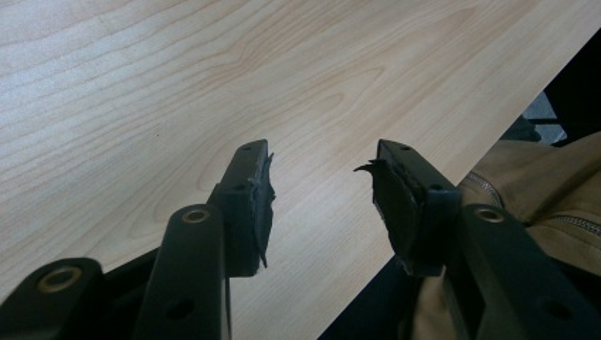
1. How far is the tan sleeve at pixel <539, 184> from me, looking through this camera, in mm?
320 mm
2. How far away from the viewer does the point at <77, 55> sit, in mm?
164 mm
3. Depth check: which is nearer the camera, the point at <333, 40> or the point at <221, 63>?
the point at <221, 63>
